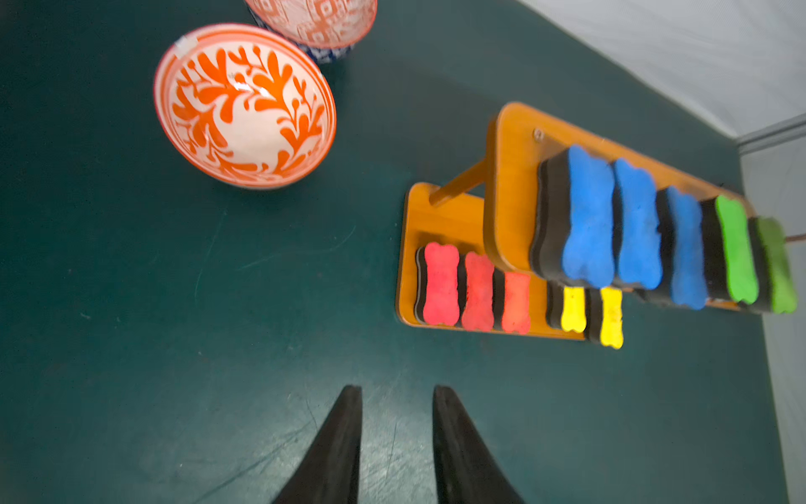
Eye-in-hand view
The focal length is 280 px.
The real width of the red eraser seen at (438, 258) is roughly 37 mm.
